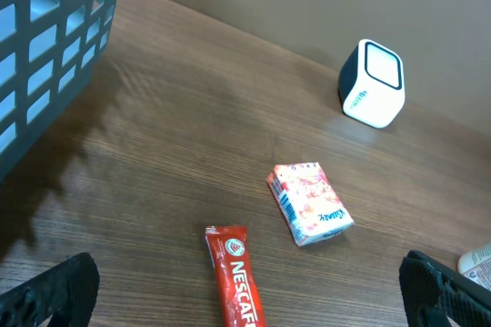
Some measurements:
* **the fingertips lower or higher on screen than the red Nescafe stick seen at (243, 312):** higher
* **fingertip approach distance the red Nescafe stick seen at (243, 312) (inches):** 2.2
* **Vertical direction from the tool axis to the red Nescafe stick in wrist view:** down
